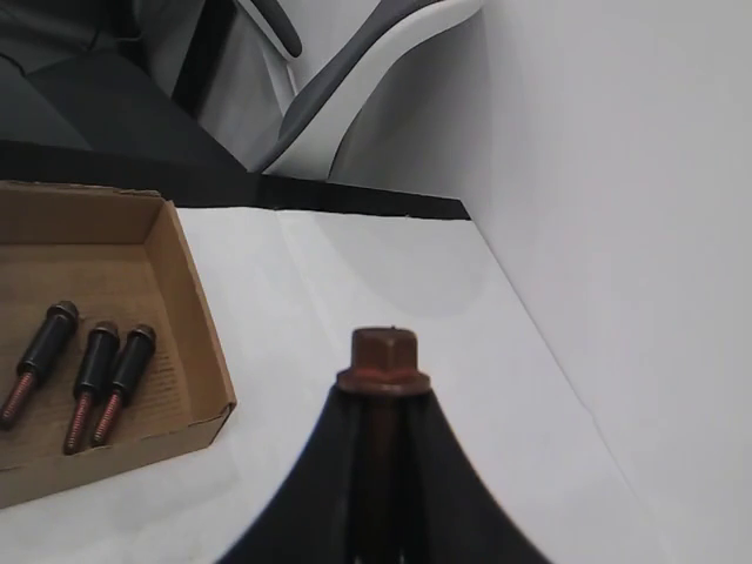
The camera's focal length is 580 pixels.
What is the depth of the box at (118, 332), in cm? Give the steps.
Physical size ≈ 16.9 cm
Endpoints: (118, 190), (118, 472)
Size in pixels = 472 − 190 = 282 px
Depth = focal length × physical size ÷ size in pixels = 580 × 16.9 ÷ 282 = 34.8 cm
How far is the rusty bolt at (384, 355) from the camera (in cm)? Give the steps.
Physical size ≈ 1.2 cm
Endpoints: (384, 328), (384, 395)
Size in pixels = 395 − 328 = 67 px
Depth = focal length × physical size ÷ size in pixels = 580 × 1.2 ÷ 67 = 10.4 cm
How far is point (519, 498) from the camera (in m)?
0.421
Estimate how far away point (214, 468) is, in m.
0.322
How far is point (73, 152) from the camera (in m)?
0.436
